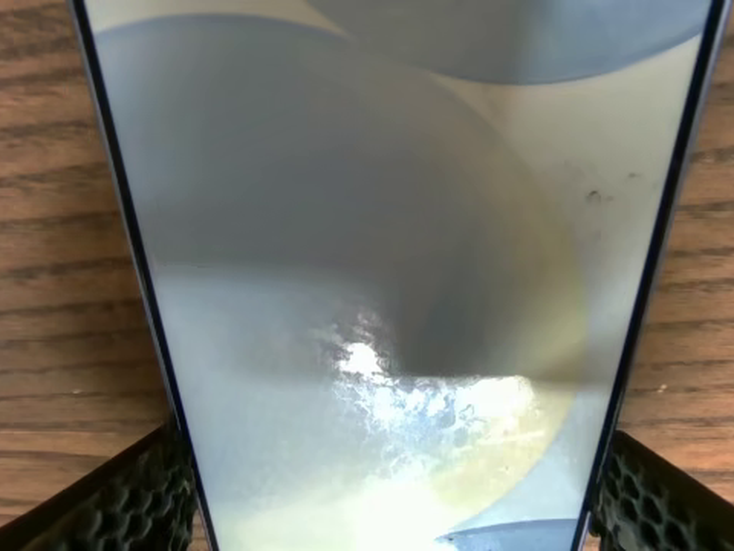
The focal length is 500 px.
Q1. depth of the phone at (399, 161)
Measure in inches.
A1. 2.6 inches

